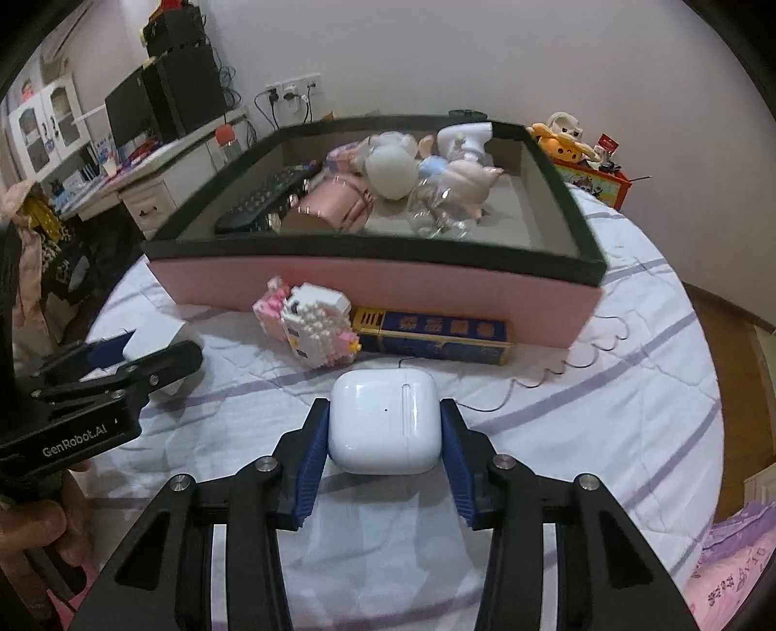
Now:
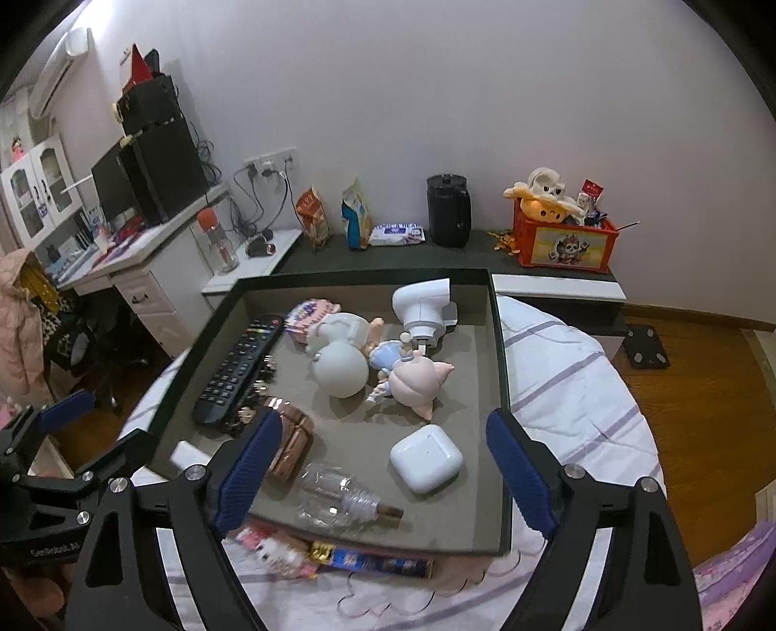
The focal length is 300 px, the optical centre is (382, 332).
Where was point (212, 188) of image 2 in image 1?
[230, 111]
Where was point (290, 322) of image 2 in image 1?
[332, 155]
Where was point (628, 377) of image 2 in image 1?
hidden
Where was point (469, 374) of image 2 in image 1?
[511, 200]
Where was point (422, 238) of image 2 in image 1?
hidden
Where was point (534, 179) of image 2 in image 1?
[553, 120]
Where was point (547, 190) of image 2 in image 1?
[565, 131]
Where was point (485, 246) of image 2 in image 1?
hidden
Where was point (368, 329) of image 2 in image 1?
[417, 146]
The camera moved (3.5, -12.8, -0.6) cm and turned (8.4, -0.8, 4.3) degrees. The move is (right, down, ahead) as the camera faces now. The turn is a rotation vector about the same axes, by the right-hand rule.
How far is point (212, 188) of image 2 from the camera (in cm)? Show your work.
Same point in image 1: (230, 111)
Lens distortion: too large to triangulate
Depth ≈ 100.1 cm
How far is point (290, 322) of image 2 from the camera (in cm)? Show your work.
Same point in image 1: (332, 155)
Lens distortion: too large to triangulate
Depth ≈ 29.6 cm
